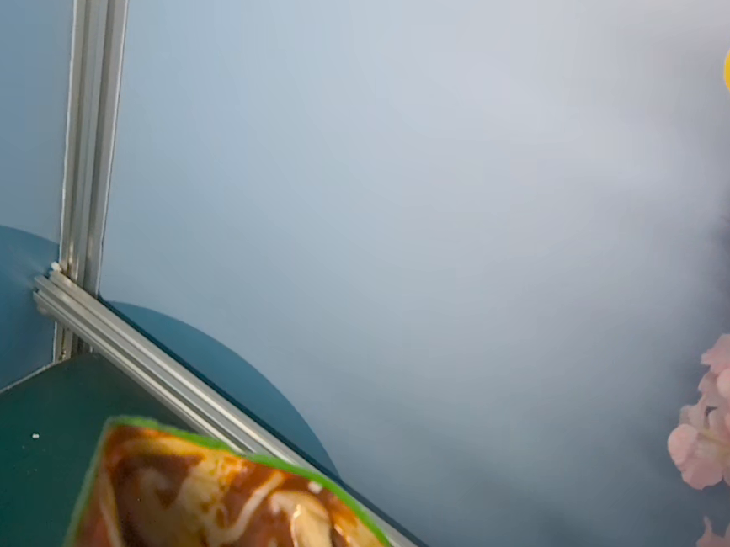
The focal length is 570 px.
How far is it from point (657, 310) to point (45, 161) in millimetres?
554

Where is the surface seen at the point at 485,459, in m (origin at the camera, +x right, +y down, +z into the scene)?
(0.103, 0.153, 0.495)

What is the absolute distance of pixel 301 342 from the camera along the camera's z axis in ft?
1.843

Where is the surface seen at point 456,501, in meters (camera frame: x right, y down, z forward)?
(0.083, 0.197, 0.519)

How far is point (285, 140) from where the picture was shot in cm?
50.7

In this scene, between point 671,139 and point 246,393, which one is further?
point 246,393

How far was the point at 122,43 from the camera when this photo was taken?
56.4 cm

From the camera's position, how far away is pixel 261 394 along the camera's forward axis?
1.992 feet

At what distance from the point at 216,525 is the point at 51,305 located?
0.616m

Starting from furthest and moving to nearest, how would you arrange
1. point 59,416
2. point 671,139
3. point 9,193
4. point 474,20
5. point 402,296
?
point 59,416, point 9,193, point 402,296, point 474,20, point 671,139

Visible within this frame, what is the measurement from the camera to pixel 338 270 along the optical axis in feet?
1.700

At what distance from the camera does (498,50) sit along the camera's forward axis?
1.321 feet

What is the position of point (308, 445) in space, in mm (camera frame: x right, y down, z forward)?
(-62, 173, 594)

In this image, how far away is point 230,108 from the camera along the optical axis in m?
0.526

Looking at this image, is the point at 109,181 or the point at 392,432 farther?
the point at 109,181

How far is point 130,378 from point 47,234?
190 millimetres

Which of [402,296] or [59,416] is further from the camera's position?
[59,416]

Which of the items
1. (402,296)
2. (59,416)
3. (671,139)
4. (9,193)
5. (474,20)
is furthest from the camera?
(59,416)

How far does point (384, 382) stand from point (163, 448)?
43.5 centimetres

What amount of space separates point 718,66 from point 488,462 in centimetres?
31.4

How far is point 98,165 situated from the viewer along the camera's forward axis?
1.980 ft

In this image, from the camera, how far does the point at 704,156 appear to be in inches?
14.28

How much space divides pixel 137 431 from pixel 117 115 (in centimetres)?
57.9
